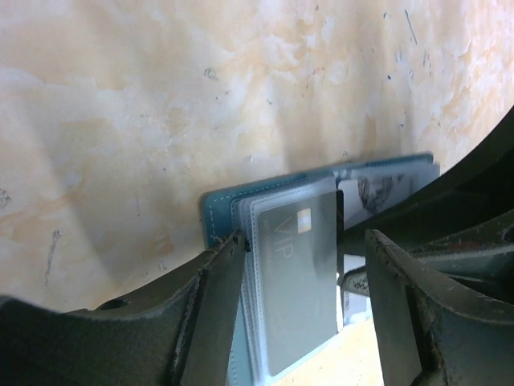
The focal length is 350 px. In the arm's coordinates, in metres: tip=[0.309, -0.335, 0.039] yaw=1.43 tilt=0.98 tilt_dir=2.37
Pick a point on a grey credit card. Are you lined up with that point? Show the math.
Grey credit card: at (296, 225)
Where the gripper would land if lowered straight down: (283, 231)
Gap right in the picture ≈ 0.008 m
Gap up in the picture ≈ 0.001 m
Picture right, in the arm's axes = (cos(yaw), sin(yaw)) = (cos(1.43), sin(1.43)) = (0.140, 0.990)
Picture up, in the arm's axes = (-sin(yaw), cos(yaw)) = (-0.990, 0.140)
Move = gap right × picture right + gap up × picture up = 0.008 × (0.140, 0.990) + 0.001 × (-0.990, 0.140) = (0.000, 0.008) m
New position = tip + move = (0.309, -0.335) + (0.000, 0.008) = (0.309, -0.327) m
Length of the move = √(0.000² + 0.008²) = 0.008 m
Lined up (within 0.02 m)? 0.008 < 0.02, so yes
